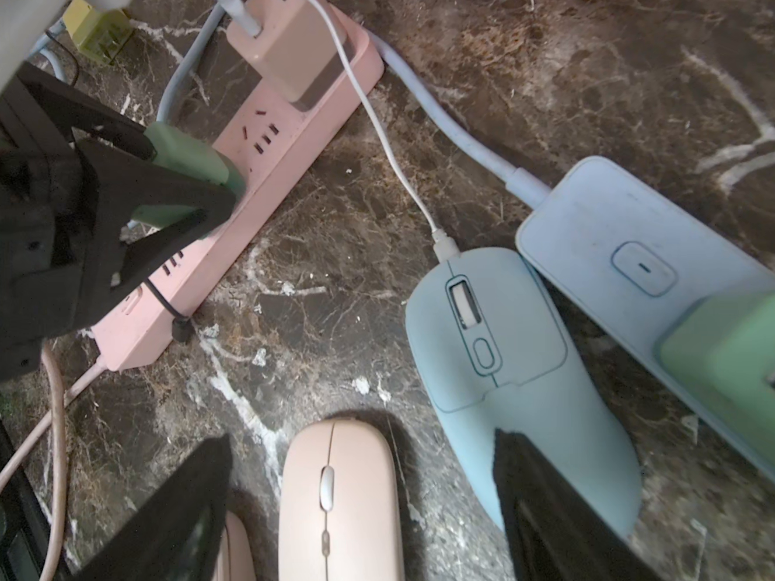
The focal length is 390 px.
To be in line with the pale blue wireless mouse @ x=503, y=359, the fingertips should slide 4.9 centimeters right.
In the end effector's own frame, reaching the blue power strip @ x=653, y=273 takes a move of 9.6 centimeters right, 1.8 centimeters up and 4.9 centimeters forward.
The remaining forward travel before the fingers are even with the pink charger @ x=289, y=44 is 11.6 centimeters.
Moving straight along its axis, the tool tip reaches the level of the pink power strip @ x=285, y=170 after 14.0 centimeters.
To point right at the pink charger @ x=289, y=44, I need to shift 3.2 centimeters left and 8.0 centimeters up.
In the end effector frame, the vertical misalignment between the approach axis and the pink mouse @ x=341, y=499 is 8.1 centimeters down.
